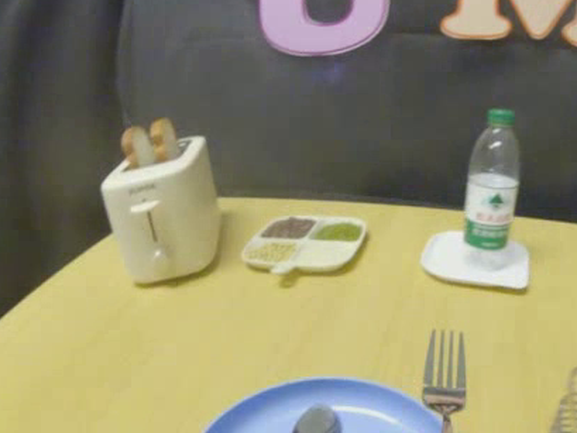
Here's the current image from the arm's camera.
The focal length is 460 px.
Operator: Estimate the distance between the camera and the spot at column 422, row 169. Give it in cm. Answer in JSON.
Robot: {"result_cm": 83.8}
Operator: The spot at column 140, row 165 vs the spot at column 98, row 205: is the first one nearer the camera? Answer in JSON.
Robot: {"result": true}
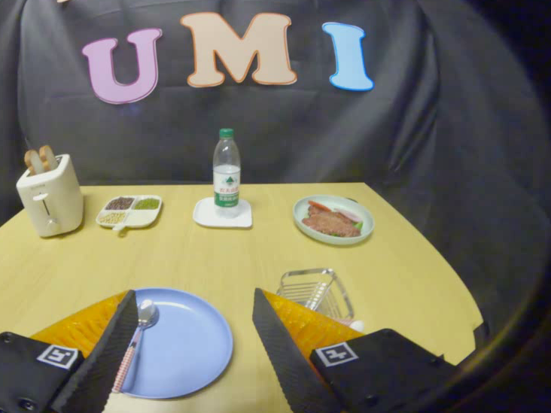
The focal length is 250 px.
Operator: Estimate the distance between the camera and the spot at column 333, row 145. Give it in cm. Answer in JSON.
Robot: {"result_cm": 83.1}
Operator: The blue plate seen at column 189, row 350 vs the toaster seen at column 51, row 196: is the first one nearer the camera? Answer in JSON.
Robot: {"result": true}
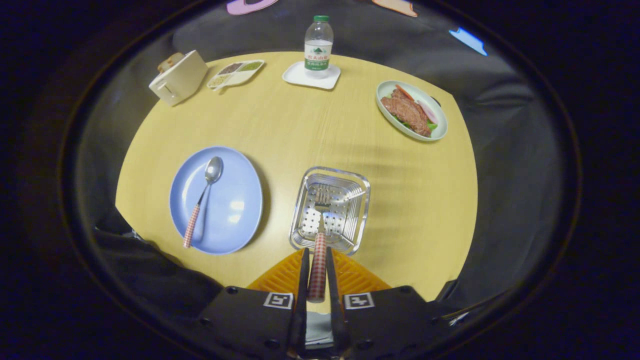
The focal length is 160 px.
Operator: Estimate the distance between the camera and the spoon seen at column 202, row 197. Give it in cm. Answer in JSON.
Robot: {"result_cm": 25.0}
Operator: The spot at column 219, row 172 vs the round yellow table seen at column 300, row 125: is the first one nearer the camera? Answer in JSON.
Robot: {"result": true}
